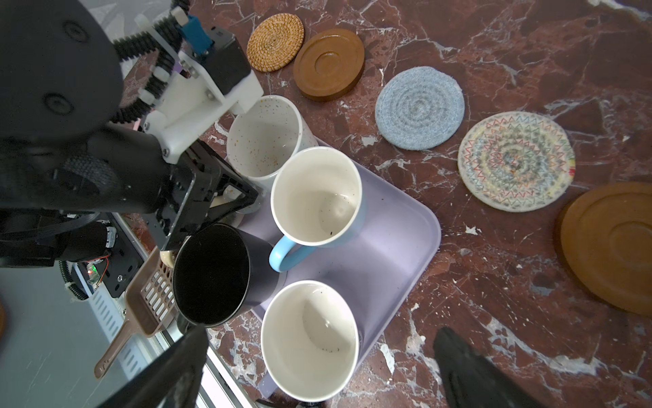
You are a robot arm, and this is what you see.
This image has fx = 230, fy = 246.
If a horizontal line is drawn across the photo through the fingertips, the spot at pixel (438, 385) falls below it.
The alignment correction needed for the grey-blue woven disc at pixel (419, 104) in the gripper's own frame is 5.3 in to the right and 2.5 in up.
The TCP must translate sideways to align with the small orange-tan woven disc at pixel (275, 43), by 2.6 in to the left.
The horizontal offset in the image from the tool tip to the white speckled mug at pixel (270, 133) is 2.1 in to the left.
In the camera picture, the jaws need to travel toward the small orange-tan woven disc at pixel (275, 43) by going up.
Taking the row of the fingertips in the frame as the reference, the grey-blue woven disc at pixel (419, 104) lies above it.
